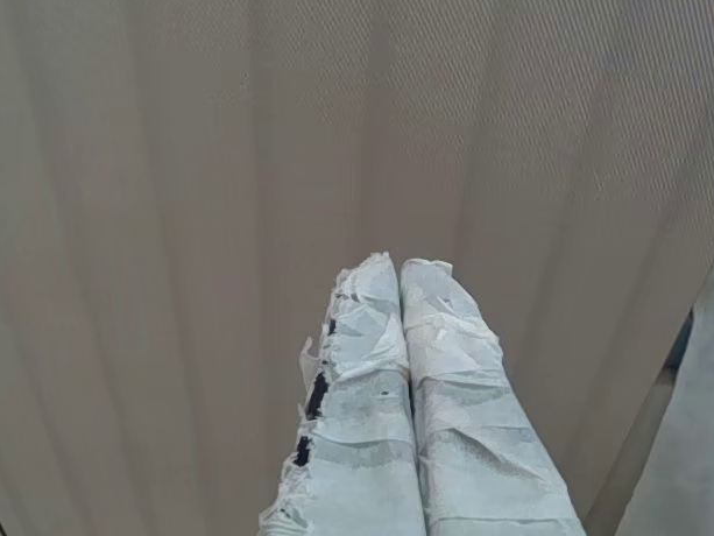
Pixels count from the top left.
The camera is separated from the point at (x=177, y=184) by 32.8 cm.
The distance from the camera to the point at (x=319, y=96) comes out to 30.2 cm.
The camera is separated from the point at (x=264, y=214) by 33.8 cm.
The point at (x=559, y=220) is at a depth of 34.2 cm.
